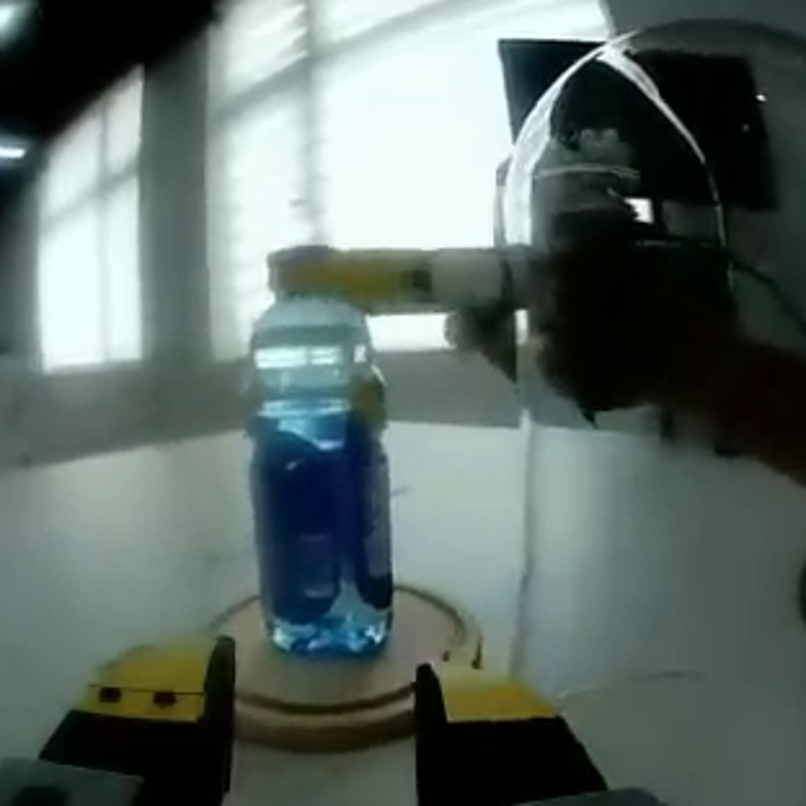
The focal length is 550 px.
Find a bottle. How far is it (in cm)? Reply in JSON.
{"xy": [319, 388], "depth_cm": 25.0}
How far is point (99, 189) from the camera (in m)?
3.003
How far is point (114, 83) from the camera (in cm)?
285.7
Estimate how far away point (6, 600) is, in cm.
35.3
